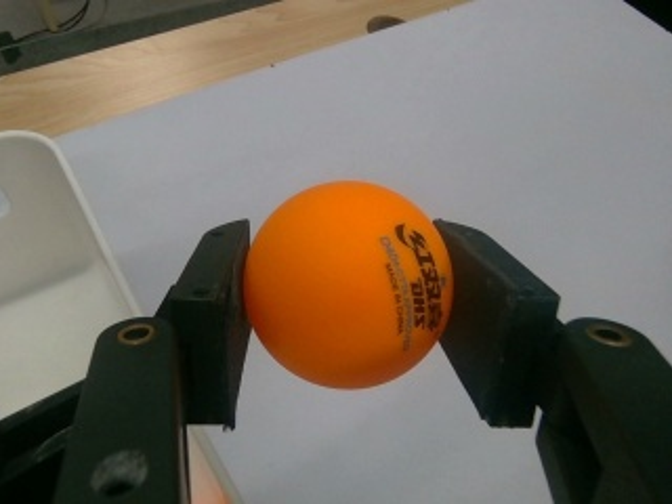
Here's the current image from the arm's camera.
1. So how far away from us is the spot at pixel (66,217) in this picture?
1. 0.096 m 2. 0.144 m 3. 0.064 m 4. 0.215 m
4
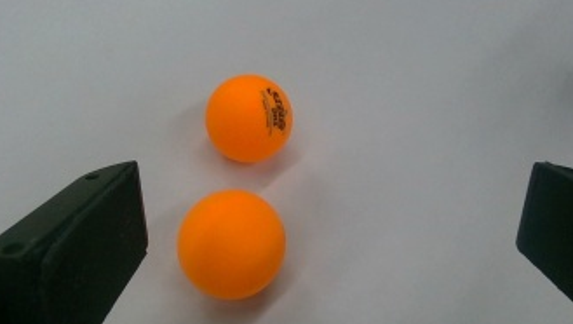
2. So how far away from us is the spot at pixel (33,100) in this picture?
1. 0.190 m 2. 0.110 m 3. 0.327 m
1
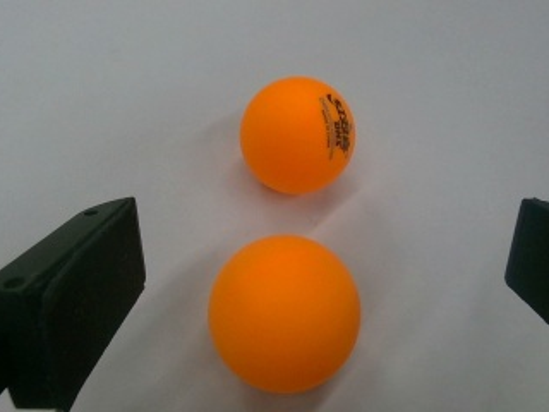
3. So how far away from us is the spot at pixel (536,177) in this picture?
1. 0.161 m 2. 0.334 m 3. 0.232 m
1
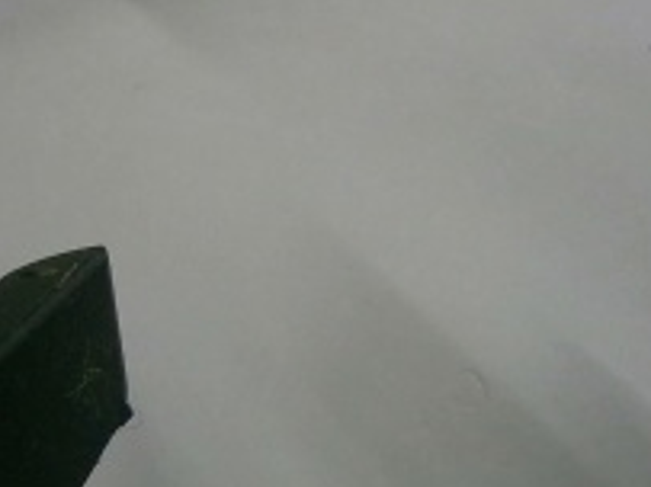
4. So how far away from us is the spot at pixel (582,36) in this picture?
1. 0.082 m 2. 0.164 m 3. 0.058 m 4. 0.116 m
2
